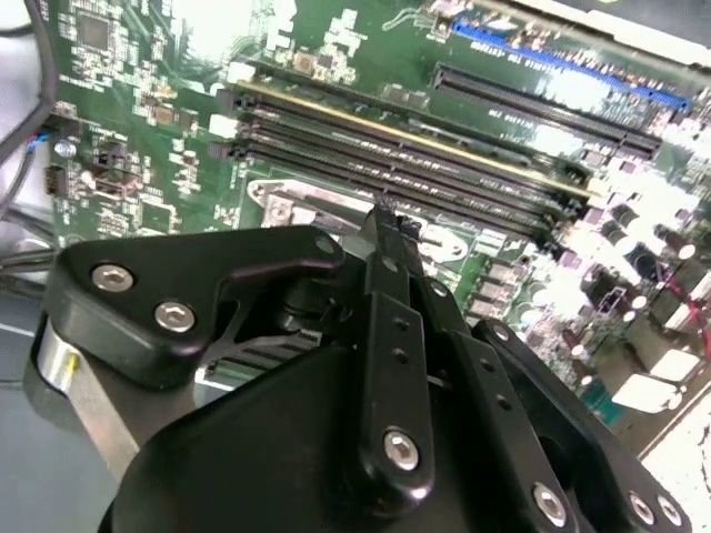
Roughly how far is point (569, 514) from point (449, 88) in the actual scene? 14.0 cm
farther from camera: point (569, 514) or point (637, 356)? point (637, 356)
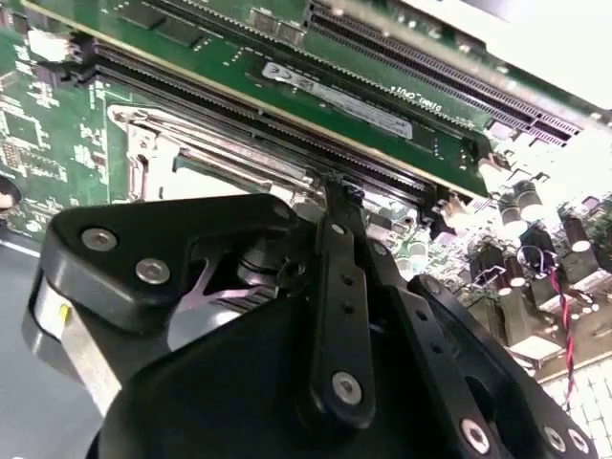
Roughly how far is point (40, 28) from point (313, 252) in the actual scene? 10.7 cm
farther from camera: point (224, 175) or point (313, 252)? point (224, 175)
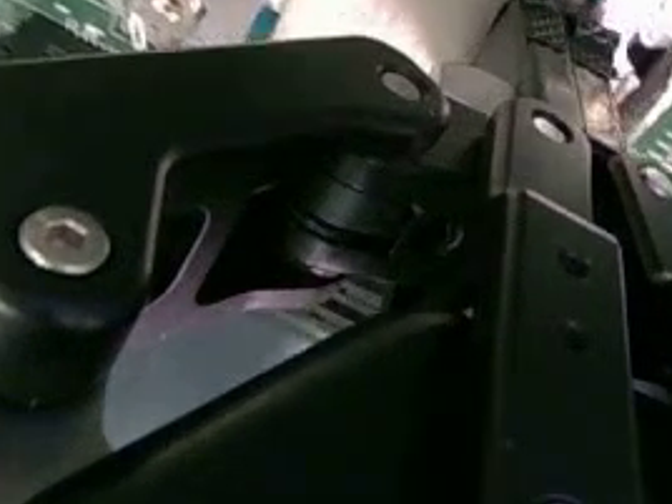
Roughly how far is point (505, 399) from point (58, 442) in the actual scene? 3.2 cm
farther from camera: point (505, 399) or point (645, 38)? point (645, 38)
